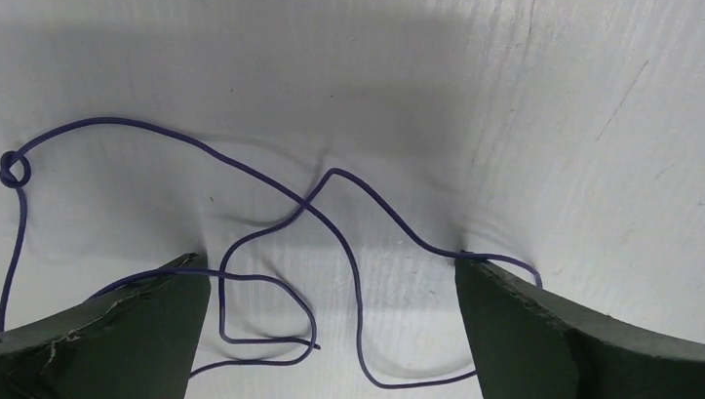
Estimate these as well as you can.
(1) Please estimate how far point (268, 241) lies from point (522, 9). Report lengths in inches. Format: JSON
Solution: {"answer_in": 3.9}
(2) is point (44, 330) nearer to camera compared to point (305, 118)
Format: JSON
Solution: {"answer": true}
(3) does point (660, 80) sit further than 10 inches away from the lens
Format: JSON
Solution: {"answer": false}
